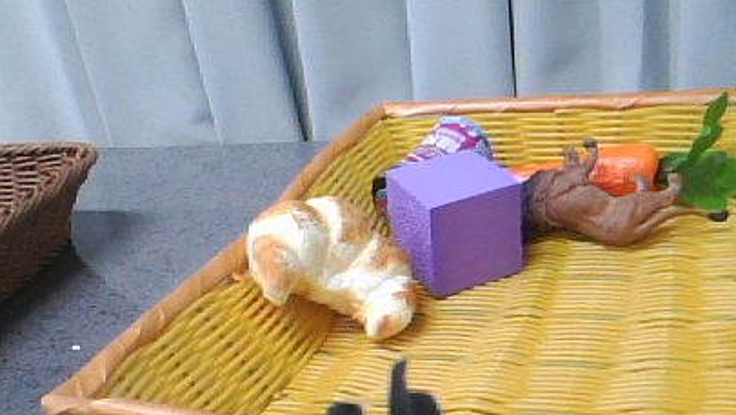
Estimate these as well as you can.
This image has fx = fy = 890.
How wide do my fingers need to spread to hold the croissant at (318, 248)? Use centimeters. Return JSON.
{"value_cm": 6}
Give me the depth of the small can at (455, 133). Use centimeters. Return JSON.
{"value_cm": 58}
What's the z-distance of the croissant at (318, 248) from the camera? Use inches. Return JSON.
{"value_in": 18}
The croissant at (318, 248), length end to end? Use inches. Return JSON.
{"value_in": 4}
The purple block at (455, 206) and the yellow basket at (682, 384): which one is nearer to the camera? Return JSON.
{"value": "yellow basket"}
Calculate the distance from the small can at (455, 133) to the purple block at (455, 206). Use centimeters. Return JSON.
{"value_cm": 11}
